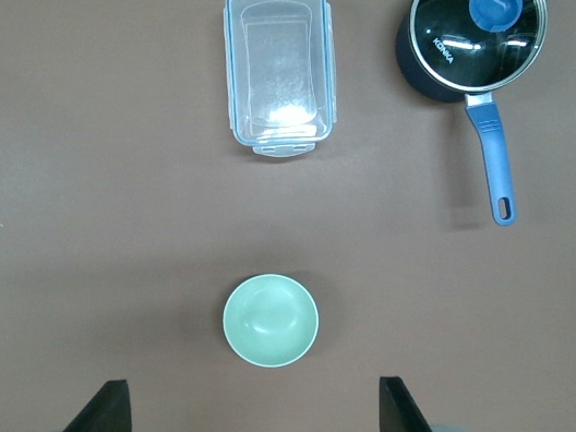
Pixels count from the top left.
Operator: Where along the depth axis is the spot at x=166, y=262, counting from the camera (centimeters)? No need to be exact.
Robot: 63
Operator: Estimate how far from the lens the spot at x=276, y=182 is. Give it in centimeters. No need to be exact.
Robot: 62
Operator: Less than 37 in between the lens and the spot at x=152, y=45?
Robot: Yes.
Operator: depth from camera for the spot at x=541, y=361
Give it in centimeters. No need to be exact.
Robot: 64
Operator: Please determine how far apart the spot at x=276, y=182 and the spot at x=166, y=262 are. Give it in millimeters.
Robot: 204
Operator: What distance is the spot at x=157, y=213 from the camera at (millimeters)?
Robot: 626
